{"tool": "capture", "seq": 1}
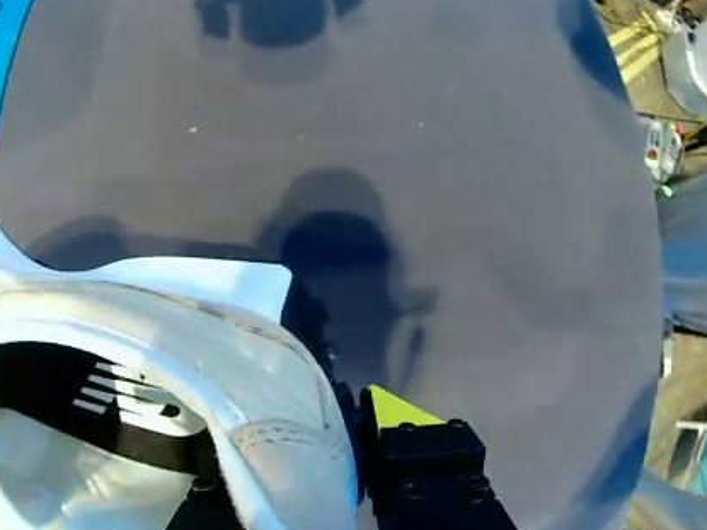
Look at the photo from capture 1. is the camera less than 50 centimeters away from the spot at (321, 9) yes
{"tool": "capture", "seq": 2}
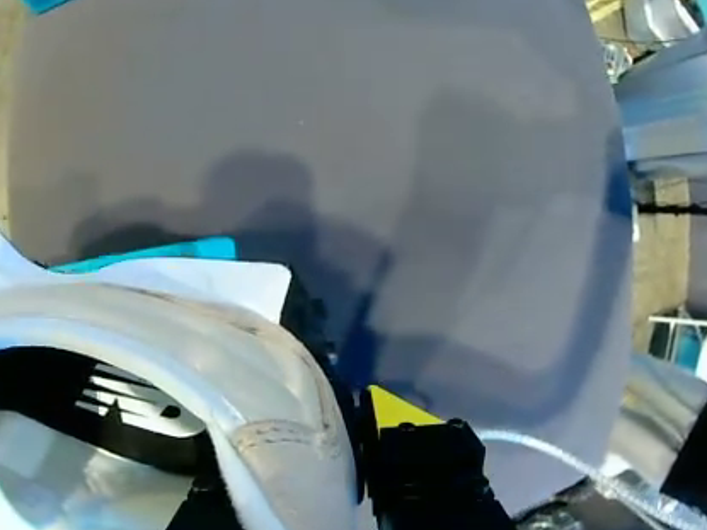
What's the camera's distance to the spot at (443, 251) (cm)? 43.8
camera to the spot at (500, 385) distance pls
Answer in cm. 48.2
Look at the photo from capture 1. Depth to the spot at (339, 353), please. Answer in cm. 23.5
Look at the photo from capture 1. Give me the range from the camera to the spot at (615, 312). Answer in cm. 25.2
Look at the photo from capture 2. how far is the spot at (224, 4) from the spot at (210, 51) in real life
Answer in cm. 7.5
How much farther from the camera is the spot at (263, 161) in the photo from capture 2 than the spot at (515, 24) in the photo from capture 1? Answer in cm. 14.3
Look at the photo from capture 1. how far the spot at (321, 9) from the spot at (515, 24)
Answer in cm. 17.1
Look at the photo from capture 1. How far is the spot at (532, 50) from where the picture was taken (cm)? 24.4
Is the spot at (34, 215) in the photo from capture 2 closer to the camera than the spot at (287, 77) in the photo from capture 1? no
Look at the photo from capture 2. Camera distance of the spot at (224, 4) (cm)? 34.8
